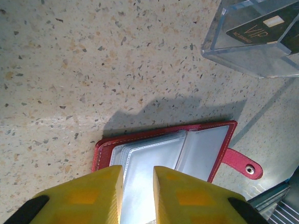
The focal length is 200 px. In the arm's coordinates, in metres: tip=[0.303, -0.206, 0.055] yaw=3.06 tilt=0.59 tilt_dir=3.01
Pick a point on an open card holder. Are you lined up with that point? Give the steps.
Open card holder: pixel (217, 134)
Where the gripper would land: (98, 128)
Gap right in the image ≈ 0.117 m
Gap up in the image ≈ -0.048 m
Image right, in the arm's axes = (cos(yaw), sin(yaw)) = (cos(3.06), sin(3.06)) = (-0.997, 0.082)
Image up, in the arm's axes = (-sin(yaw), cos(yaw)) = (-0.082, -0.997)
Move = gap right · image right + gap up · image up = 0.117 · (-0.997, 0.082) + (-0.048) · (-0.082, -0.997) = (-0.113, 0.057) m
New position = tip + move = (0.303, -0.206) + (-0.113, 0.057) = (0.190, -0.149) m
Distance to move = √((-0.113)² + 0.057²) = 0.127 m
Lined up (within 0.02 m)? 0.127 ≥ 0.02, so no
